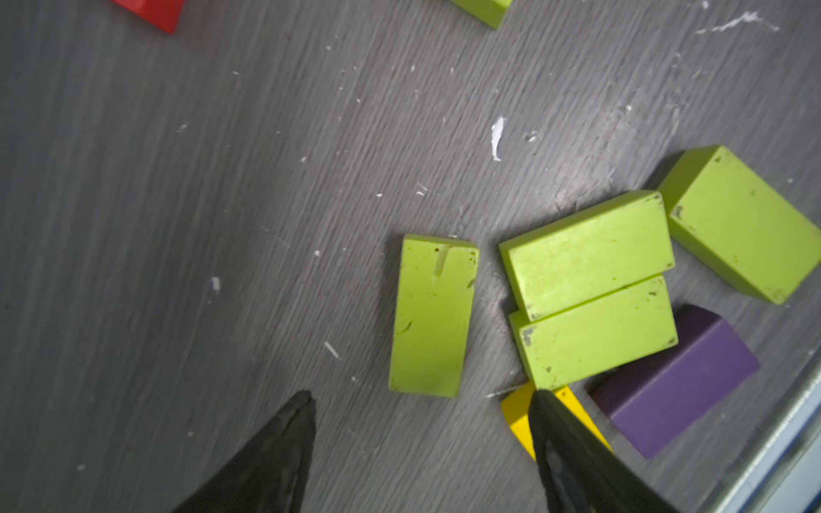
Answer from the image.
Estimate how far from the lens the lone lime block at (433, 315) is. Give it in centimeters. Estimated at 11.2 cm.
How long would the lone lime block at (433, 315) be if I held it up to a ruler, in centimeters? It comes to about 6.0 cm.
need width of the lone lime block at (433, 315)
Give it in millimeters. Somewhere near 29 mm.
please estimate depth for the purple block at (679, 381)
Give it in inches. Around 4.7 in.
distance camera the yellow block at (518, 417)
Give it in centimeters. Maybe 12.1 cm.
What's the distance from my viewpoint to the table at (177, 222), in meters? Its depth is about 0.120 m.
